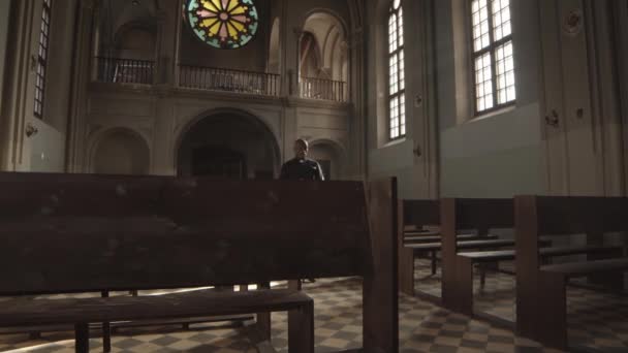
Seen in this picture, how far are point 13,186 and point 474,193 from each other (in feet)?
27.5

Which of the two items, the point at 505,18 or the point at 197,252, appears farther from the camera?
the point at 505,18

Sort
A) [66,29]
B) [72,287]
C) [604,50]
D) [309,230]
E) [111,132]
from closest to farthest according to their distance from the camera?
[72,287] < [309,230] < [604,50] < [66,29] < [111,132]

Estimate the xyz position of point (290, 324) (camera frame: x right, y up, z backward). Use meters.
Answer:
(-0.12, -0.76, -2.07)

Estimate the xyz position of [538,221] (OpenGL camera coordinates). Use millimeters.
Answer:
(1824, -365, -3291)

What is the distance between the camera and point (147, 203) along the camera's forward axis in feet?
5.50

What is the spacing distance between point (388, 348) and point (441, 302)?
2.73 metres

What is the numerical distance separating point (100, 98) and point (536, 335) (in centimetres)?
1189

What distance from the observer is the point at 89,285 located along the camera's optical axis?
5.07 feet

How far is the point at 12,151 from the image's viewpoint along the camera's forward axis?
22.8ft

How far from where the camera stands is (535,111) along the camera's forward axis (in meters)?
7.21

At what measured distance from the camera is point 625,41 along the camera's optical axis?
5734 mm

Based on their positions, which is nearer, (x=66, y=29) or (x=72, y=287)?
(x=72, y=287)

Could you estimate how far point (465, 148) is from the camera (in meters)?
8.98

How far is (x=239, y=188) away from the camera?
1832mm

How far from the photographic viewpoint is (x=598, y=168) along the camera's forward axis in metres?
5.86

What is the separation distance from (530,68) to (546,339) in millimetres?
5762

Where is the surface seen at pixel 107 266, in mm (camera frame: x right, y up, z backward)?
(-799, -350, -1571)

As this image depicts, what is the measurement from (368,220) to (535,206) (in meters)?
1.98

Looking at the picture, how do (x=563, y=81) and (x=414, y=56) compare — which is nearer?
(x=563, y=81)

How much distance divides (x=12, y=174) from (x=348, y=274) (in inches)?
57.1

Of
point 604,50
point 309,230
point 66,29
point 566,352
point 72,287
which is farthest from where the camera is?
point 66,29

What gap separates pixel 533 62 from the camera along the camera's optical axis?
7293 mm
